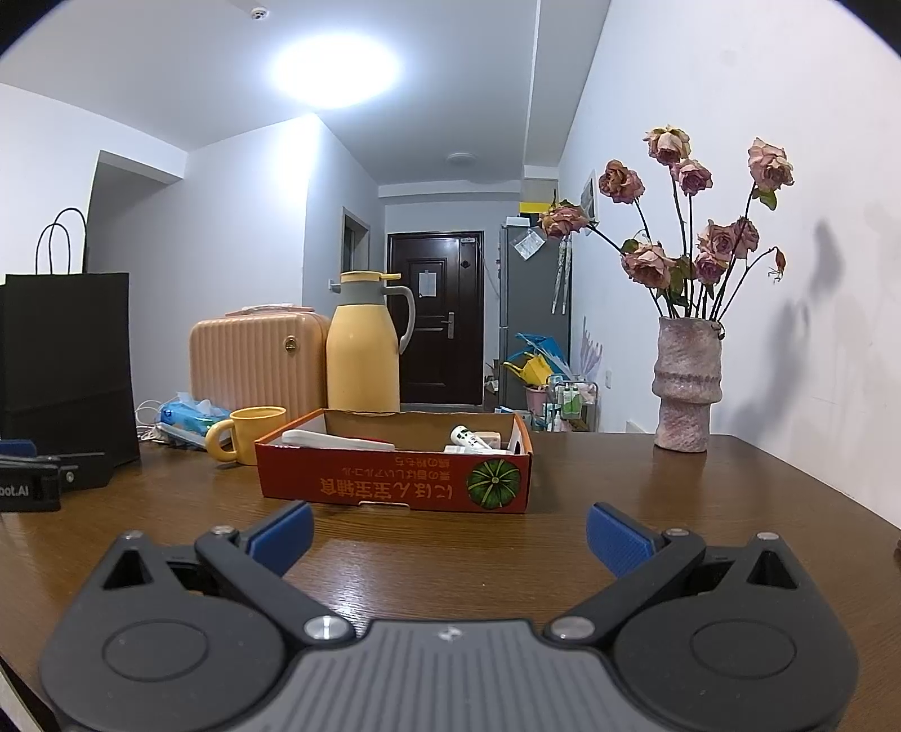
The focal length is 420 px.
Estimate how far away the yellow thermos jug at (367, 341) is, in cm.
78.7
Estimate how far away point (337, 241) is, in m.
3.450
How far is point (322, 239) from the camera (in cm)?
312.3
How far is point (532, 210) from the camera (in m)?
3.143
